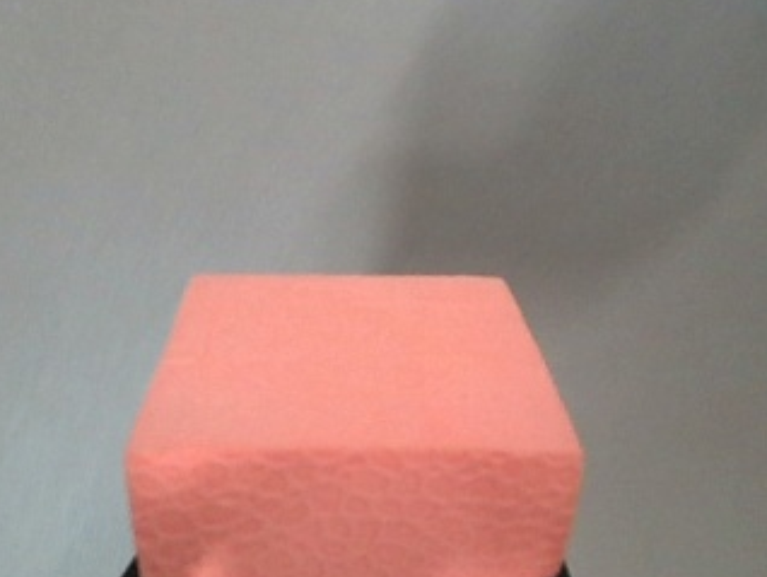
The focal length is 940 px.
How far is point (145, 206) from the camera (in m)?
0.267
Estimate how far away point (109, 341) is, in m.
0.273
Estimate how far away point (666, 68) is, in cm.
26.0
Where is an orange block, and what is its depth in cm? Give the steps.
Pixel: (353, 455)
Edges: (136, 535), (568, 535)
Size in the image = 568 − 136 = 432 px
Physical size ≈ 5.7 cm
Distance = focal length × physical size ÷ size in the image = 940 × 5.7 ÷ 432 = 12.4 cm
